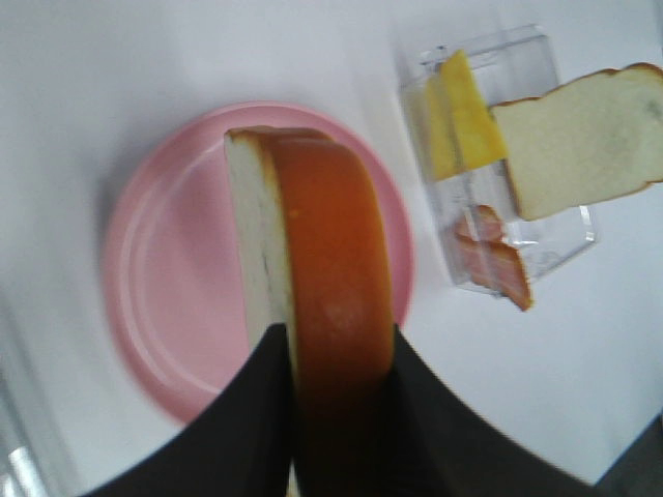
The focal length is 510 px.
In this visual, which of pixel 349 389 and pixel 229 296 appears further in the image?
pixel 229 296

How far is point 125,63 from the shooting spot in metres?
0.309

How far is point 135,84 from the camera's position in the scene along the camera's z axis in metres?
0.311

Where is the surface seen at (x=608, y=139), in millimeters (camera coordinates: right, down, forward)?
(217, -67, 400)

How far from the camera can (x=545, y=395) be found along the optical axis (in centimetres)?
47.7

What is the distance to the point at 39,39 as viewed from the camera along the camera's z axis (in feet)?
0.942

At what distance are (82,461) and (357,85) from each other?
30.3cm

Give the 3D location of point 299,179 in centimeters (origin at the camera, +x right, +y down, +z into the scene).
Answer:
(-0.5, -0.9, 9.5)

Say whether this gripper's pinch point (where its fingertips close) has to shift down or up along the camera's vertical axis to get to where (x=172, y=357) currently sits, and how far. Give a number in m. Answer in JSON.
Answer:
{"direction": "down", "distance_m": 0.046}

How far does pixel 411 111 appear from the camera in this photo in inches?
16.10

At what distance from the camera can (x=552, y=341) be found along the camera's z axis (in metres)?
0.486

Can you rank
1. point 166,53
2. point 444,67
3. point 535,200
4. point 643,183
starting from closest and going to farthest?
point 166,53 → point 444,67 → point 643,183 → point 535,200

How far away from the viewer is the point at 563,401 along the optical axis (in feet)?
1.602

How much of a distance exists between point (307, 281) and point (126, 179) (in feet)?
0.817

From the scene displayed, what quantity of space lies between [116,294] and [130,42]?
0.495ft

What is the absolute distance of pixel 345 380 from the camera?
0.088 meters

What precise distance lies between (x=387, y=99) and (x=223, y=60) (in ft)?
0.436

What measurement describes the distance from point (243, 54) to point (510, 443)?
0.321 metres

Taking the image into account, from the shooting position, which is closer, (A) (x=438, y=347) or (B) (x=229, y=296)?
(B) (x=229, y=296)

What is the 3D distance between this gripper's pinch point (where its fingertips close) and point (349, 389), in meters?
0.032

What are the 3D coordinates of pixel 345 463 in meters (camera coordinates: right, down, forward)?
(0.003, 0.042, 0.090)

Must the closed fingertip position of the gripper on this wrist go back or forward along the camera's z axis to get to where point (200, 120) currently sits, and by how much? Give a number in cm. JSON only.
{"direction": "forward", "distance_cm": 17.4}

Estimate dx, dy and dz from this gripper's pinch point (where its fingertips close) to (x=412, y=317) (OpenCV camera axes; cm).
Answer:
(6.6, 4.1, 28.4)

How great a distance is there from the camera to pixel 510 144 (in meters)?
0.441

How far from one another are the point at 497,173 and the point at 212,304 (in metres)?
0.276

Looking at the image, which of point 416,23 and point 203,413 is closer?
point 203,413

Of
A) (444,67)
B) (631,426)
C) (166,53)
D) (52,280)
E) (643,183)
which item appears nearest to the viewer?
(52,280)
